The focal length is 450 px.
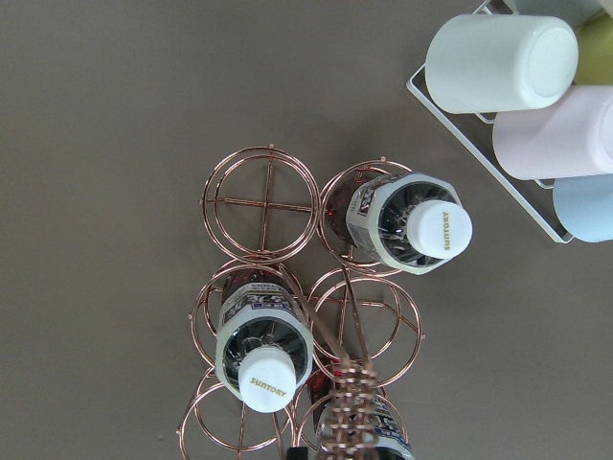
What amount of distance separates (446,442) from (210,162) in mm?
376

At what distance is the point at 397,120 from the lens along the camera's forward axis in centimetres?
44.4

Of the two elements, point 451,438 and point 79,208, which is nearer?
point 79,208

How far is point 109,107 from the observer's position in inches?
16.79

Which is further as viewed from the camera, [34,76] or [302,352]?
[34,76]

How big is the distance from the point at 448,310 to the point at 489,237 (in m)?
0.09

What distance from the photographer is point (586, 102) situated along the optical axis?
29.2 centimetres

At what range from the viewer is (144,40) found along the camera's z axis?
16.74 inches

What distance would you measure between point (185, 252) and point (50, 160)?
15.5 centimetres

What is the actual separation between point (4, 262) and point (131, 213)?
0.428 ft

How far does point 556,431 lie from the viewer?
470 mm

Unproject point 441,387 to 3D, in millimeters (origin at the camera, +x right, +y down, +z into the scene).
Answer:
(139, 160, 461)

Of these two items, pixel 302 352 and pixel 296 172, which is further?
pixel 296 172

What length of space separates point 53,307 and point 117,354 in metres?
0.08

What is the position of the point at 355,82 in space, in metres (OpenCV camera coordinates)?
(0.048, -0.148, 0.439)

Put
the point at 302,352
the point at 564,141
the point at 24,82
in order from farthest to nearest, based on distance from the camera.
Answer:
1. the point at 24,82
2. the point at 564,141
3. the point at 302,352

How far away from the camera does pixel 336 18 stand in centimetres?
43.5

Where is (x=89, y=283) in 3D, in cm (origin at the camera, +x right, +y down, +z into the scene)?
(-21.2, 4.9, 43.4)

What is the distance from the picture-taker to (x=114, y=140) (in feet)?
1.41

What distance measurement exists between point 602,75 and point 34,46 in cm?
49.4

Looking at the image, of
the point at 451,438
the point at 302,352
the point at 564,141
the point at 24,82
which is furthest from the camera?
the point at 451,438

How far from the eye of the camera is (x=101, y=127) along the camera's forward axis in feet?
1.40

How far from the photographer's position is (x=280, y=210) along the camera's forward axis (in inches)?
17.41
